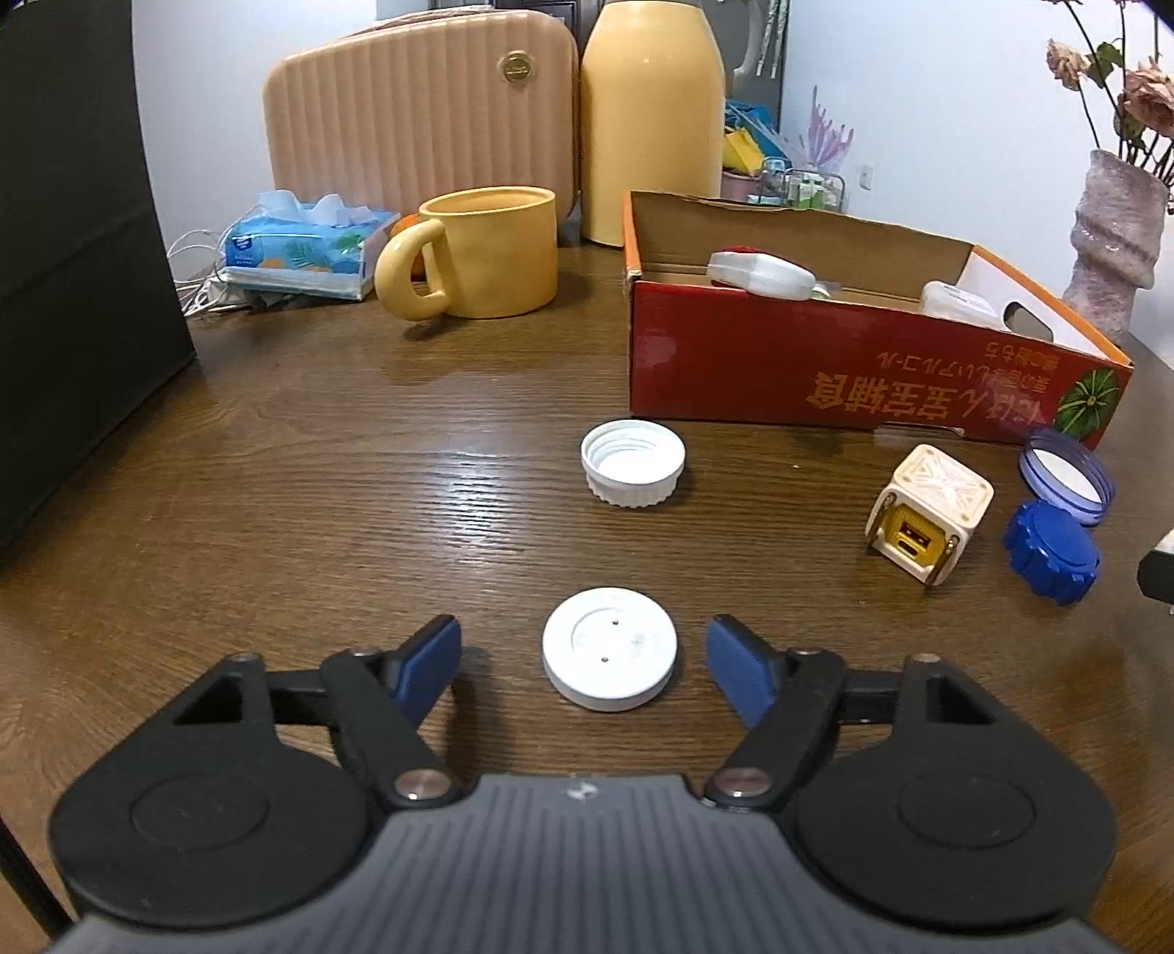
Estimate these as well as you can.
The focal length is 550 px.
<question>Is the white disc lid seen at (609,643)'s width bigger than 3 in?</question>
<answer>no</answer>
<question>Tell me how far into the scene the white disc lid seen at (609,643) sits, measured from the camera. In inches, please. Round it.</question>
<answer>approx. 6 in</answer>
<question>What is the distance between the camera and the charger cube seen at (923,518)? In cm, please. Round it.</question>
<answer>approx. 17 cm</answer>
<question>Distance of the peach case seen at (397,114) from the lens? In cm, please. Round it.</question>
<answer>approx. 39 cm</answer>
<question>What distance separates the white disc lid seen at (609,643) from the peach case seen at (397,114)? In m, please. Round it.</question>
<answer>approx. 0.48 m</answer>
